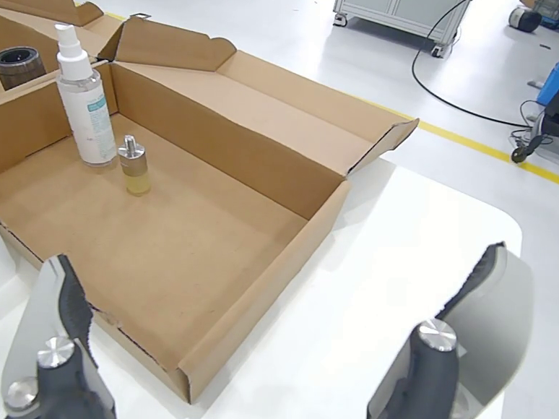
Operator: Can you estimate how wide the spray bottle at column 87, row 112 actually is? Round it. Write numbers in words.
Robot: Four centimetres.
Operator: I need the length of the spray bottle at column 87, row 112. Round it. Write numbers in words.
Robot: Fourteen centimetres.
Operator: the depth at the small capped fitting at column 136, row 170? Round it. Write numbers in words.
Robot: Thirty-five centimetres.
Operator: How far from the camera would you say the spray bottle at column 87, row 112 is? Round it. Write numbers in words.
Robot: Thirty-four centimetres.
